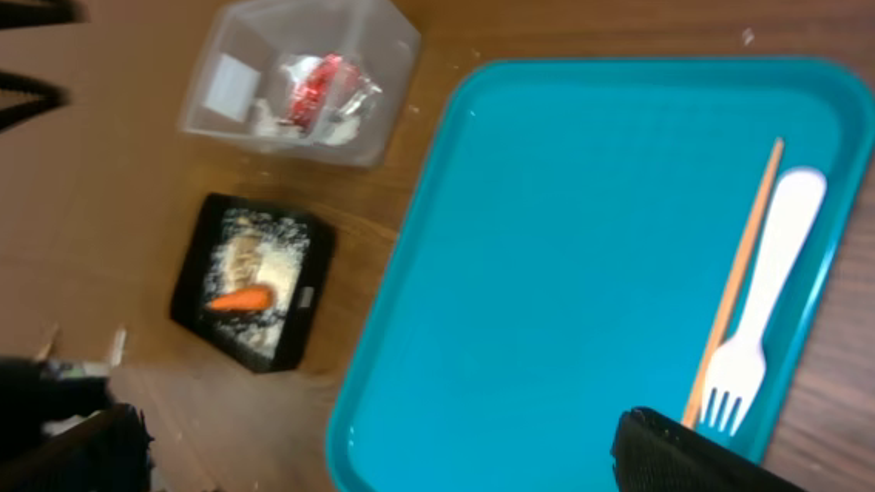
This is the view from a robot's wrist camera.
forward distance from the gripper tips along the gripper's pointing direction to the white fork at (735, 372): 0.16 metres
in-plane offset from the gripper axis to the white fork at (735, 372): 0.20 metres to the right, 0.11 metres down
